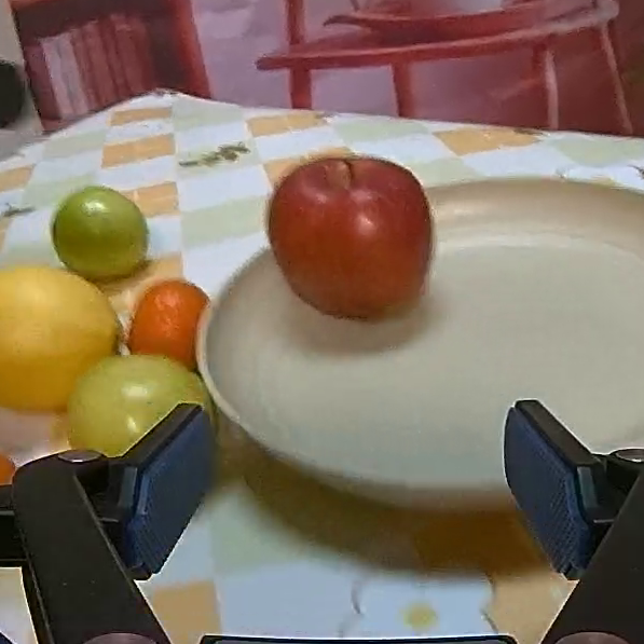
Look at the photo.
Q1. If image x increased to the left instead, would the x of the green fruit at (98,227) minus the x of the apple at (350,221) be negative or positive?
A1. positive

Q2. Suppose the apple is moved to where the green fruit at (98,227) now sits. Which way does it go in the image, right or left?
A2. left

Q3. If a gradient fades the image to black at its top edge, which of the lemon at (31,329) or the apple would be dimmed more?
A3. the apple

Q4. In a 1x2 grid whose cells are indexed by decreasing x, which cell contains the lemon, column 1 or column 0?
A4. column 1

Q5. Compared with panning left, does panning the camera right carry less or more chance of the beige plate at (589,300) blocking the middle of the view?
A5. more

Q6. Splitting the image down the middle, would the left piece hold more or less of the lemon than the right piece?
A6. more

